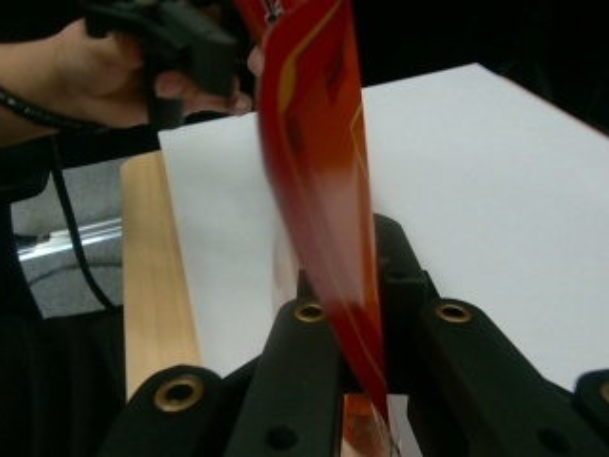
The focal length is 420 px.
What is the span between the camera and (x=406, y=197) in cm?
42.7

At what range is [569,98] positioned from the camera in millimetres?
1387

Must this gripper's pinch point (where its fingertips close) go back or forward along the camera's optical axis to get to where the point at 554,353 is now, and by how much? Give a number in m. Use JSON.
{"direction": "forward", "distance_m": 0.178}

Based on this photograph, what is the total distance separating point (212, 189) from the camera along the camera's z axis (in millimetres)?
461

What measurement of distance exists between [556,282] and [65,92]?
1.357ft

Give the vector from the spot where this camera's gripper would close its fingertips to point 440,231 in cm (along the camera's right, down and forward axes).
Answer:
(11.6, -0.4, 27.5)

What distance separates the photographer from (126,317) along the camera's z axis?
371mm

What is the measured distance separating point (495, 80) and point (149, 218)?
51.9 cm

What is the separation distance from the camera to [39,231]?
1.406 metres

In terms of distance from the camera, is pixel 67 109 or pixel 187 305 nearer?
pixel 67 109

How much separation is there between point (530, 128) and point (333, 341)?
1.758ft

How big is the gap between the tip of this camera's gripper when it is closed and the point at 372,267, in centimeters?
4.1

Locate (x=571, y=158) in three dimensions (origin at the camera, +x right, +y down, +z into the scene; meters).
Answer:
(0.301, -0.078, 0.453)

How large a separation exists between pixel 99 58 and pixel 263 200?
21.0cm

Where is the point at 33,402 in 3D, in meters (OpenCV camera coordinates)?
(-0.202, 0.130, 0.313)

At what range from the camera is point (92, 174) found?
5.334ft

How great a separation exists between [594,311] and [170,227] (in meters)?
0.399

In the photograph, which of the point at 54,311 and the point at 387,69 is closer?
the point at 54,311

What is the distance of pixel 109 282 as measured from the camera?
1.221 metres

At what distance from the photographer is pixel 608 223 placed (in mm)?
378

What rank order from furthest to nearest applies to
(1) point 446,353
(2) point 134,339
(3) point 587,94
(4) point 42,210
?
(4) point 42,210 → (3) point 587,94 → (2) point 134,339 → (1) point 446,353

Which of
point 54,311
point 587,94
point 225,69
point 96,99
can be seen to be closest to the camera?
point 225,69

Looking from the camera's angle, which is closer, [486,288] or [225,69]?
[225,69]

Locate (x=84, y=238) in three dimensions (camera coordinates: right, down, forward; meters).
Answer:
(-0.716, 0.034, 1.366)

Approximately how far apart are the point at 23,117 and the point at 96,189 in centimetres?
133.9

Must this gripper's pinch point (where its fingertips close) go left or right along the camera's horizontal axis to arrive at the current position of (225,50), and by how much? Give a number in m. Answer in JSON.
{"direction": "left", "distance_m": 0.042}

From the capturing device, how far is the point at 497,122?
0.518m
